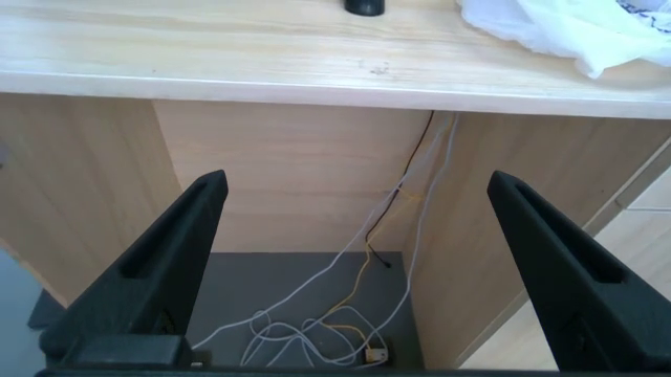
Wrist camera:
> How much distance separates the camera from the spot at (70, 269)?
approx. 0.533 meters
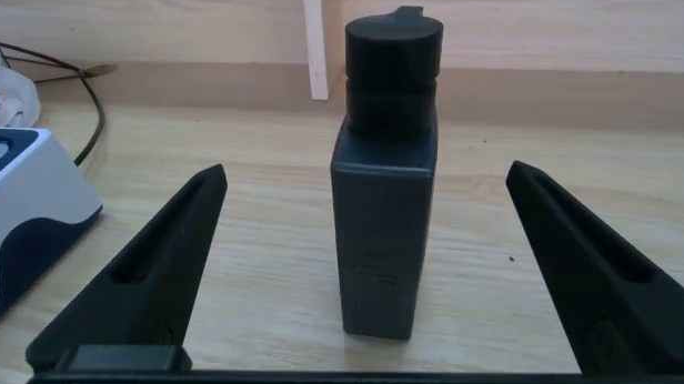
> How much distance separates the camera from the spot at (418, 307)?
approx. 0.186 meters
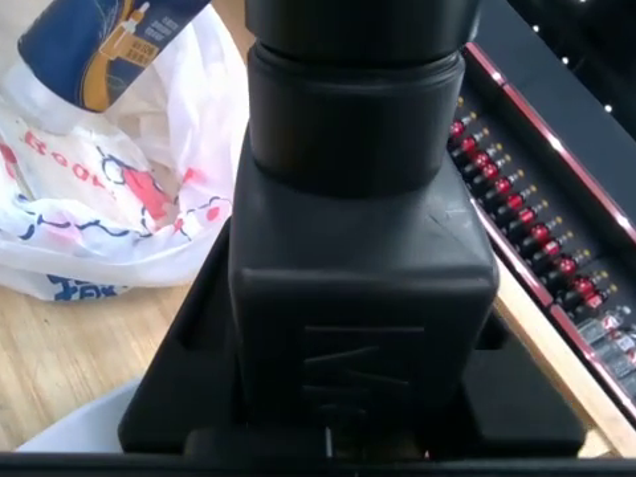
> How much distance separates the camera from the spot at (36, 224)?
approx. 0.144 meters
